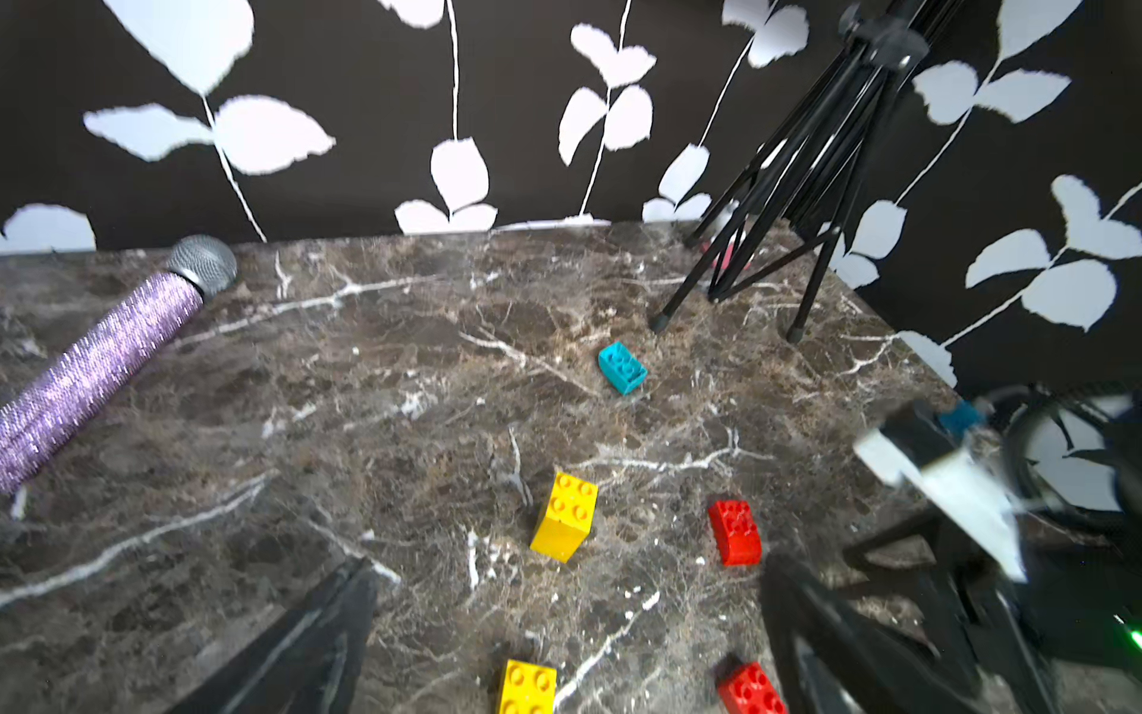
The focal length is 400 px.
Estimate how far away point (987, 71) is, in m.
0.55
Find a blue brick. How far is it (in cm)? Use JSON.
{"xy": [624, 370], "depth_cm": 43.6}
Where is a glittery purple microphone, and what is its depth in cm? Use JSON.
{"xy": [137, 340], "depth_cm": 33.3}
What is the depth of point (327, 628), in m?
0.08
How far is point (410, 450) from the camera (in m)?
0.35
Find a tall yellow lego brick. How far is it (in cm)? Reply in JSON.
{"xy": [565, 526], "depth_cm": 27.2}
